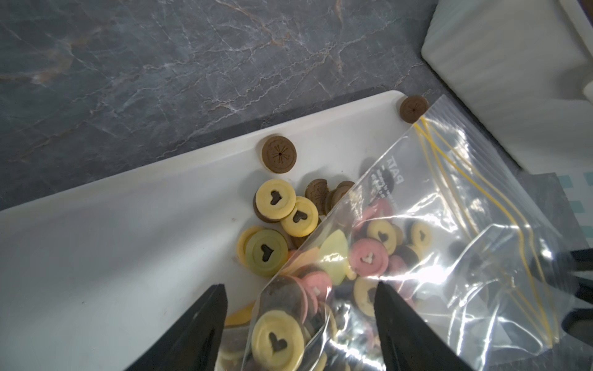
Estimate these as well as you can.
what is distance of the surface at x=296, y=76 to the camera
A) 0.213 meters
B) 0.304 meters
A) 0.213 meters

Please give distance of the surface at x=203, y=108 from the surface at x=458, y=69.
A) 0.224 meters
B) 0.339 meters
B) 0.339 meters

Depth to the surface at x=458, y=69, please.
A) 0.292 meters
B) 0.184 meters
A) 0.292 meters

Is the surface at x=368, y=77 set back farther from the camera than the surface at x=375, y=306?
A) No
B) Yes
B) Yes

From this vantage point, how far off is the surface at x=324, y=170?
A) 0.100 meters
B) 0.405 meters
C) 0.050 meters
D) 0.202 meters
D) 0.202 meters

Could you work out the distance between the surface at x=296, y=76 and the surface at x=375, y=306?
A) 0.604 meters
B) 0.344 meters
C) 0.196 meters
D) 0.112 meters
C) 0.196 meters

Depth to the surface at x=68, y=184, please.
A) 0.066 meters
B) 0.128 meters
B) 0.128 meters

